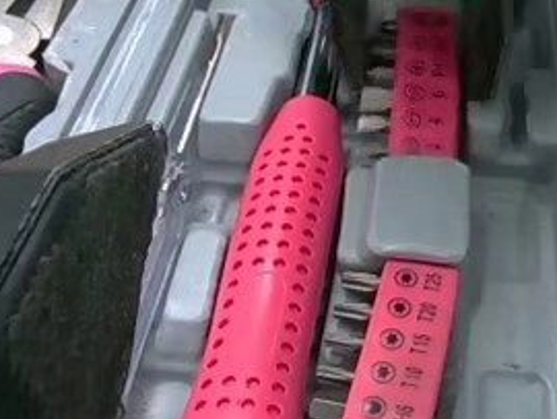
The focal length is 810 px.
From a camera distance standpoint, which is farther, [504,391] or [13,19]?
[13,19]

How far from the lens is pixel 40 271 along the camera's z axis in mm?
70

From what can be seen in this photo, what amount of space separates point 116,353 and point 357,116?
13.5 centimetres

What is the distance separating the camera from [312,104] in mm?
199

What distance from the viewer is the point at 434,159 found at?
0.186 m

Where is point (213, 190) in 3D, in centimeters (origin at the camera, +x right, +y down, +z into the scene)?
(-1.5, -0.5, 20.1)

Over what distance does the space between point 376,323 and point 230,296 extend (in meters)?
0.030

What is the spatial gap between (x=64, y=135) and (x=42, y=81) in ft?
0.086

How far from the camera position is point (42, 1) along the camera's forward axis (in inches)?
9.23

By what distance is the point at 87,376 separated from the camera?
0.079 meters

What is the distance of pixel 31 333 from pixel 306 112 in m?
0.136

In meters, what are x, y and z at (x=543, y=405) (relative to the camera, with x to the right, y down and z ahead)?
(0.054, 0.040, 0.159)

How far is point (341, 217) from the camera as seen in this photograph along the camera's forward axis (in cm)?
18.4

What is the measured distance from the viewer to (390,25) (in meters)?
0.221

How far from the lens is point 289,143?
19.0cm
